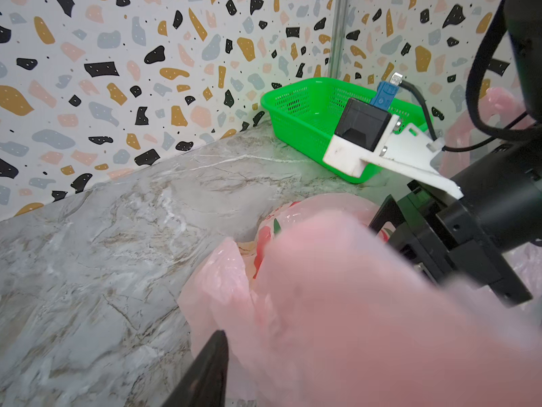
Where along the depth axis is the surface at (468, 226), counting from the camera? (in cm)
11.9

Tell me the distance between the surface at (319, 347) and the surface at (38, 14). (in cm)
60.5

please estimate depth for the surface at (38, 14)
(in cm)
39.3

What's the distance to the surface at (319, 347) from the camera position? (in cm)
11.6

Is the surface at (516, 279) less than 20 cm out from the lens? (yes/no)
Yes.

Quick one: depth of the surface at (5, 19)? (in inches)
14.8

